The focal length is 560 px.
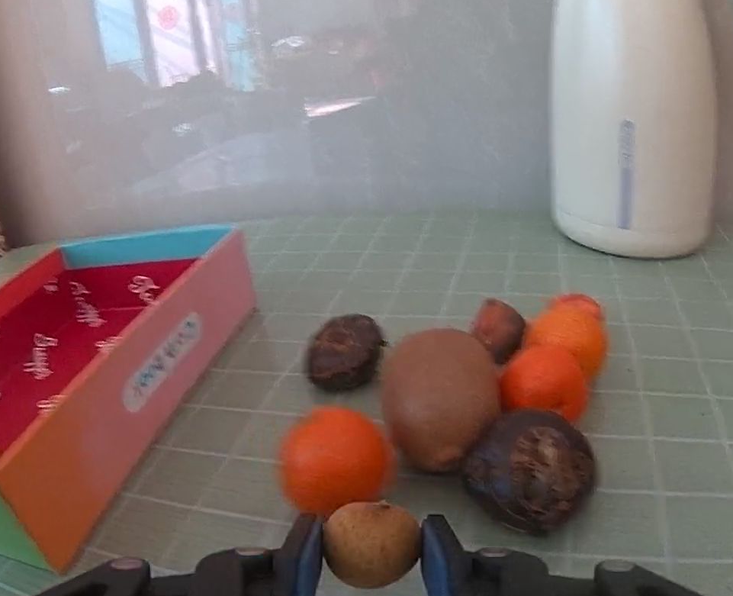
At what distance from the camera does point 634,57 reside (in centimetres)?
33.0

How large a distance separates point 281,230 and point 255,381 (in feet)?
0.811

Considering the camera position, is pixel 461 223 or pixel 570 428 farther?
pixel 461 223

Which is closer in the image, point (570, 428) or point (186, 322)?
point (570, 428)

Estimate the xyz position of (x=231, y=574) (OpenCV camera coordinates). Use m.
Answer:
(-0.021, 0.042, 0.079)

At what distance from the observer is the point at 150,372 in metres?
0.259

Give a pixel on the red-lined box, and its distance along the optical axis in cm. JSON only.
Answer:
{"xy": [104, 383], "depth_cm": 22.5}

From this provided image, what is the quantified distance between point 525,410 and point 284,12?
477 millimetres

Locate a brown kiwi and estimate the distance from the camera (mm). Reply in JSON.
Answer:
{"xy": [441, 396], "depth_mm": 206}

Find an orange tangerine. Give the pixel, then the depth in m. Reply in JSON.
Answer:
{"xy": [336, 459], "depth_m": 0.176}

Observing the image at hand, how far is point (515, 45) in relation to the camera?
46.7 cm

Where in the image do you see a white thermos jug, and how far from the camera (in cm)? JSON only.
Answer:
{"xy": [634, 89], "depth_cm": 33.7}

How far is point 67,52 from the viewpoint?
59.3cm

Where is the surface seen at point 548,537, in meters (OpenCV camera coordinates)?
(0.066, 0.084, 0.182)

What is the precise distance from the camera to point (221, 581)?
0.250 feet

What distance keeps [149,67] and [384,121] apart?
280 millimetres

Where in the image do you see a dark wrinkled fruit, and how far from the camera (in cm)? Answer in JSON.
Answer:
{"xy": [531, 468], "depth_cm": 17.5}

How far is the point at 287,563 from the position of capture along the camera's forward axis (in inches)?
3.65

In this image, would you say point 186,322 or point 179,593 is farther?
point 186,322

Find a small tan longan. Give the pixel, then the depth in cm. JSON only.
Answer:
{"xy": [372, 545], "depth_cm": 11.1}

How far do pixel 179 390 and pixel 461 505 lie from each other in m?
0.162

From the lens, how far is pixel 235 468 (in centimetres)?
23.8

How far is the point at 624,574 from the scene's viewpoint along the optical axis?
75mm
